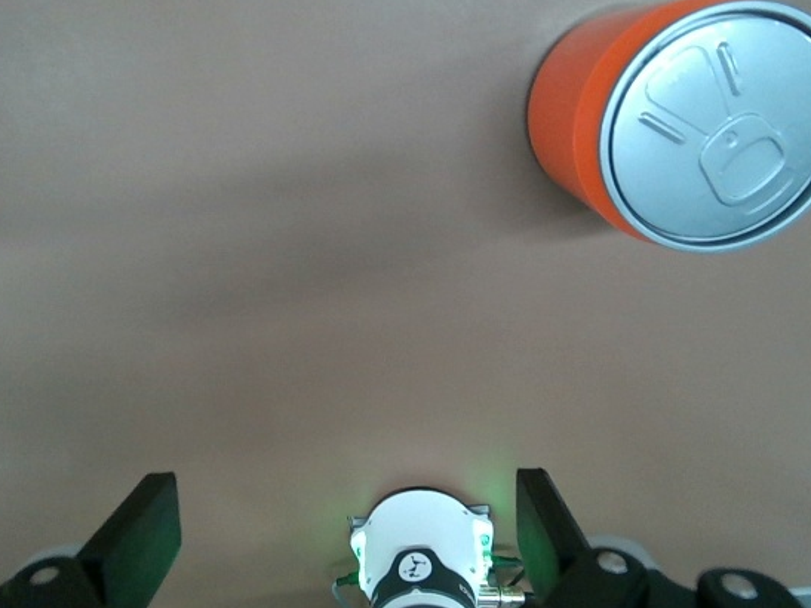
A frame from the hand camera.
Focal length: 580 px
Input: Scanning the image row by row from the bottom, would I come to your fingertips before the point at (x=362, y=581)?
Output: no
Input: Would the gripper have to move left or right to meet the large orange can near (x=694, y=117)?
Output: right
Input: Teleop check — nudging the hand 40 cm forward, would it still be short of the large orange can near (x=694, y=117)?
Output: no
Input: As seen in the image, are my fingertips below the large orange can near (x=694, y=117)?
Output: yes
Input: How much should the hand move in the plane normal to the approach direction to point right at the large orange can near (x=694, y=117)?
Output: right: 21.7 cm / up: 13.4 cm
